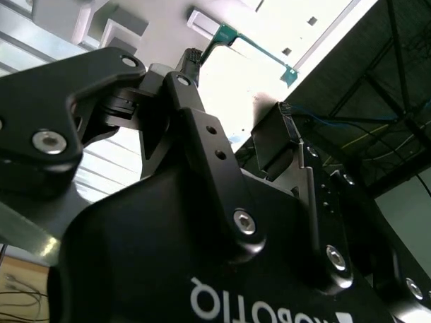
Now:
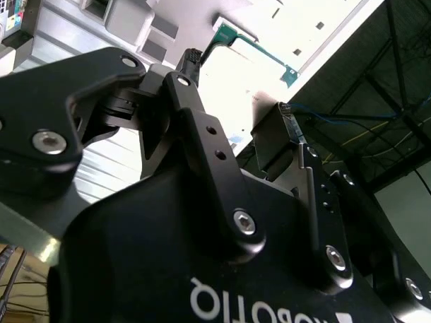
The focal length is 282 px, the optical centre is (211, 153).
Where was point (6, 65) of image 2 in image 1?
out of view
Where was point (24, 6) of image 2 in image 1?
out of view
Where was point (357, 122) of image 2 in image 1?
[356, 124]
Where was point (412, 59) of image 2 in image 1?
[415, 59]
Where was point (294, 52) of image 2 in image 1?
[283, 52]
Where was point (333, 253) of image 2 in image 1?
on the gripper
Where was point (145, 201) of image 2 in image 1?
on the gripper
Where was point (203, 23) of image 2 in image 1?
[177, 18]
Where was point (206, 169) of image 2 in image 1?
on the gripper
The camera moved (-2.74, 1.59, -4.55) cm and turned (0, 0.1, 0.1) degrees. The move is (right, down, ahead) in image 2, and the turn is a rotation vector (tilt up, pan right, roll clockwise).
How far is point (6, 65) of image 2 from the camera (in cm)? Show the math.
Same point in image 1: out of view, so can't triangulate
Estimated depth ≈ 31.5 cm
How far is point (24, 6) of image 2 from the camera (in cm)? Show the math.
Same point in image 1: out of view, so can't triangulate
Estimated depth ≈ 30.7 cm
